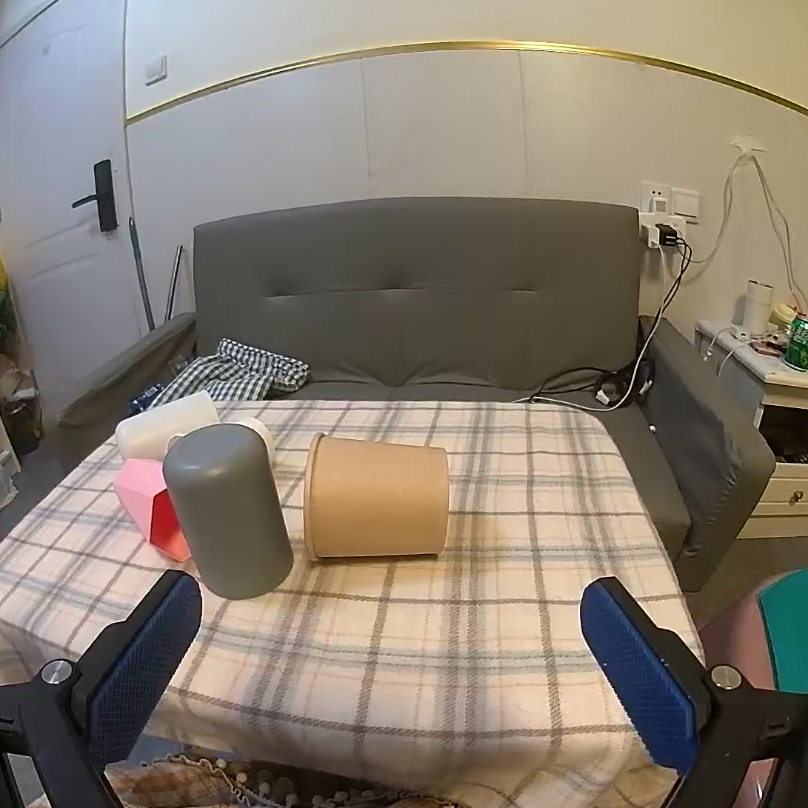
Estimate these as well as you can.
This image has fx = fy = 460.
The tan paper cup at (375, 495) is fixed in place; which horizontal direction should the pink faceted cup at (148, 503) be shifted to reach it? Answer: right
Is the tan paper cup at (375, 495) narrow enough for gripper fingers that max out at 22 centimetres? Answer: yes
